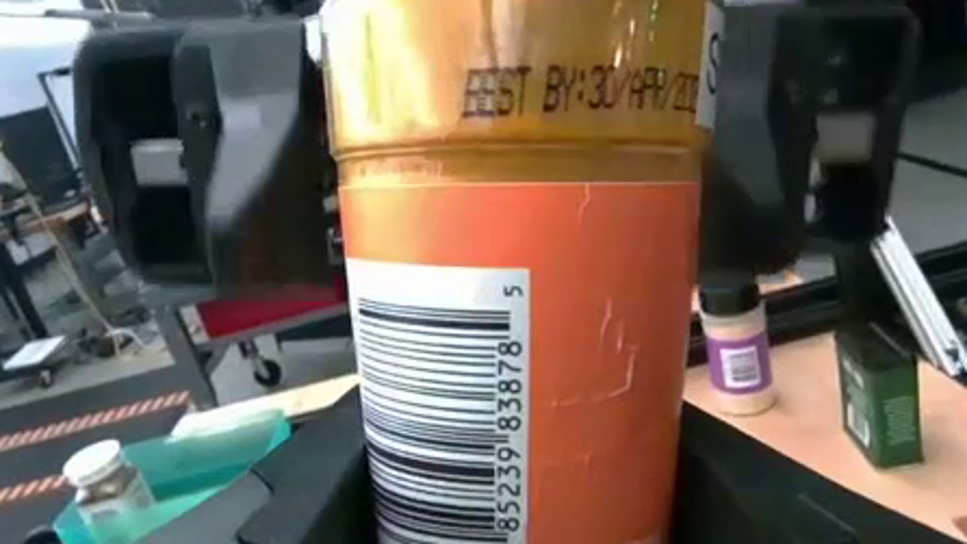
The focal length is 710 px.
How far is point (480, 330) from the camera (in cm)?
6.8
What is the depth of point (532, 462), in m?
0.07
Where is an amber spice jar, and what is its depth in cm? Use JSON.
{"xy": [527, 337], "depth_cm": 6.8}
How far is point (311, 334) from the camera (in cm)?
330.0
